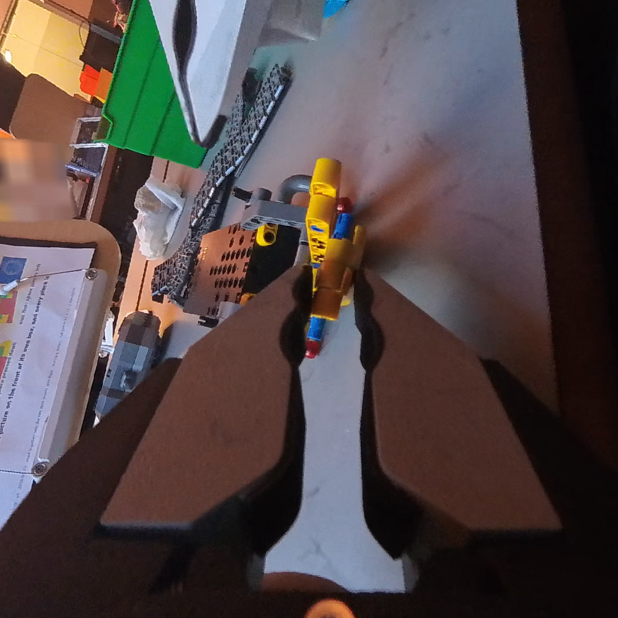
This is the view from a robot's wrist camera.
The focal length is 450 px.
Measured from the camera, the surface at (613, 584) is 55 mm away.
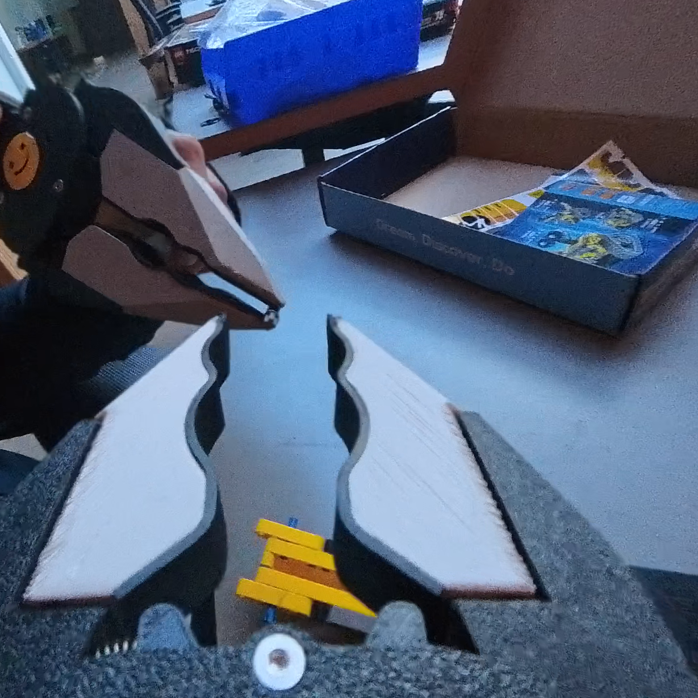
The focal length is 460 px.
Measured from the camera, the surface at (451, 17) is 825 mm away.
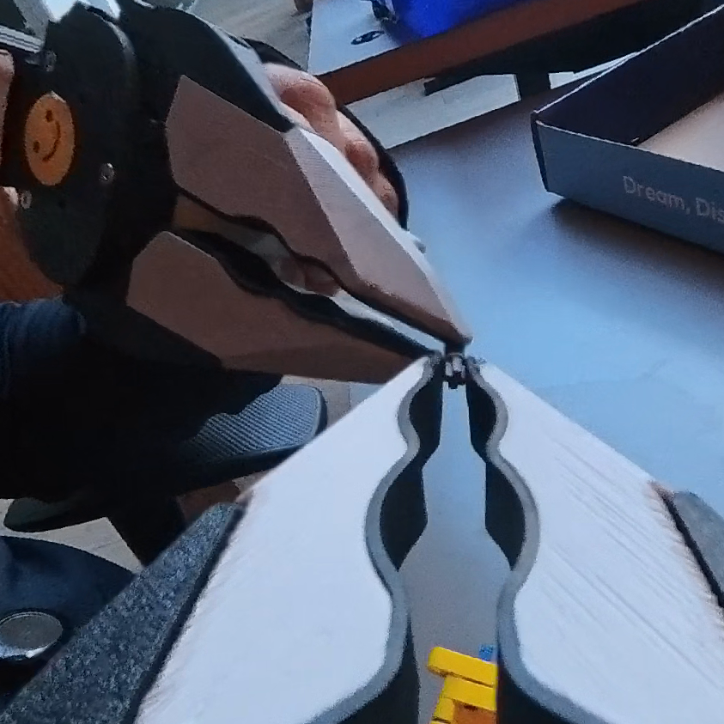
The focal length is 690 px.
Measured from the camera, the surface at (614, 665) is 66 mm away.
